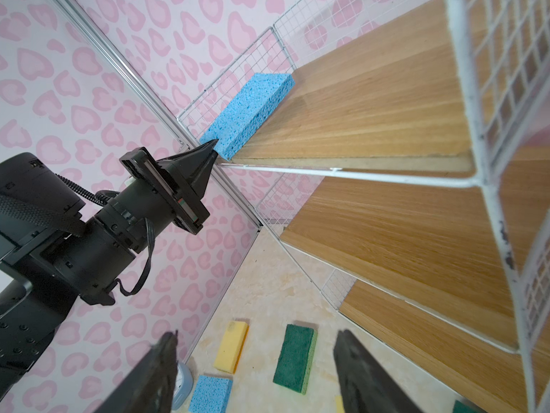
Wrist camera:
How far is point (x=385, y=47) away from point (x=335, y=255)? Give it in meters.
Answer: 0.214 meters
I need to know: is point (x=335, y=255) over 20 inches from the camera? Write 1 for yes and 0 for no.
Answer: 0
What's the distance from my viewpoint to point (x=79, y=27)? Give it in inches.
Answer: 24.3 inches
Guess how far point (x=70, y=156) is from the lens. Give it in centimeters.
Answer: 60.4 centimeters
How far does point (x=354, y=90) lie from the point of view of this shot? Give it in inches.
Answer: 7.6 inches
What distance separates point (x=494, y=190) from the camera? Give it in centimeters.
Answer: 9.5 centimeters
